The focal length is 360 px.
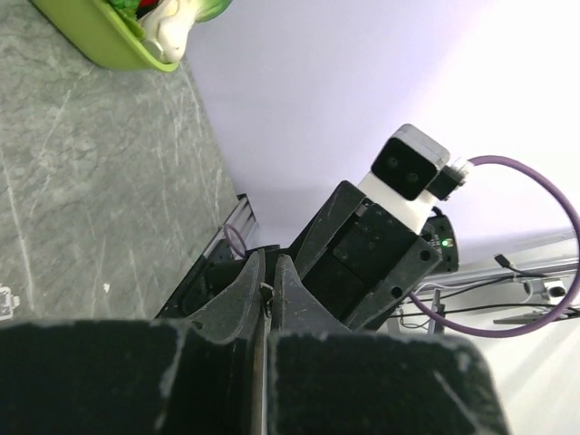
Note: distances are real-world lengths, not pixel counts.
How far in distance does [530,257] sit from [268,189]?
61.7 centimetres

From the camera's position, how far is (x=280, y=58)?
676mm

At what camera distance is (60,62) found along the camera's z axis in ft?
1.189

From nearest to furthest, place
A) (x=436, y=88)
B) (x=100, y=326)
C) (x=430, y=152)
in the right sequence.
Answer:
(x=100, y=326) → (x=430, y=152) → (x=436, y=88)

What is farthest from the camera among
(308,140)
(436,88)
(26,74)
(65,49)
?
(308,140)

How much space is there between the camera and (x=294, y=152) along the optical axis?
756 millimetres

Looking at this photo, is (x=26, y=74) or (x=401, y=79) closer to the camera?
(x=26, y=74)

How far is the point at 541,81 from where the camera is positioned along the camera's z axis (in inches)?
24.92

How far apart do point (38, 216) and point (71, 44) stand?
20.4cm

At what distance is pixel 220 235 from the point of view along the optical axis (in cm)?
64.8

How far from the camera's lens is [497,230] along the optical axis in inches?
30.96

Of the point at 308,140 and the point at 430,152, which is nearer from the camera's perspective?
the point at 430,152

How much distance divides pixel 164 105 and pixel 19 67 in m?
0.243

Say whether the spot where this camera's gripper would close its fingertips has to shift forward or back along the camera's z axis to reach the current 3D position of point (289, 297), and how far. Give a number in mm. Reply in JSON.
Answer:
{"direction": "back", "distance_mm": 53}

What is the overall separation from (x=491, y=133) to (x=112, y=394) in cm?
79.5

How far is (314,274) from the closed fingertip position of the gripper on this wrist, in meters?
0.115

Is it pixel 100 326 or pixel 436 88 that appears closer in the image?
pixel 100 326

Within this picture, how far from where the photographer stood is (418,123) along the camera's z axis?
69.5 centimetres

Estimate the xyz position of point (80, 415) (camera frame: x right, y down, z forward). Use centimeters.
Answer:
(-1.7, 1.6, 2.9)

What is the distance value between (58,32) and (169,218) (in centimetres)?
24.7

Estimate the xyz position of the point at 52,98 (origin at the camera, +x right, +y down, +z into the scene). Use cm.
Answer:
(-23.2, -11.9, 34.3)

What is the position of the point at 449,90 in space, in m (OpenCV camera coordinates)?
(0.302, -0.243, 0.660)

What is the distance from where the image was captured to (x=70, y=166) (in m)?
0.348

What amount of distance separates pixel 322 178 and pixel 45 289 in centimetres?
57.3

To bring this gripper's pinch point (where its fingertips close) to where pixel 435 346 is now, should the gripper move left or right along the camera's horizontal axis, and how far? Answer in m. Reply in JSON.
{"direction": "right", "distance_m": 0.020}

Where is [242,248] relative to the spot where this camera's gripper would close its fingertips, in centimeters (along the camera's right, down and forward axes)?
(-8.7, 4.0, 56.1)

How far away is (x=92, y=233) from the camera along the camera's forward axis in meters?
0.359
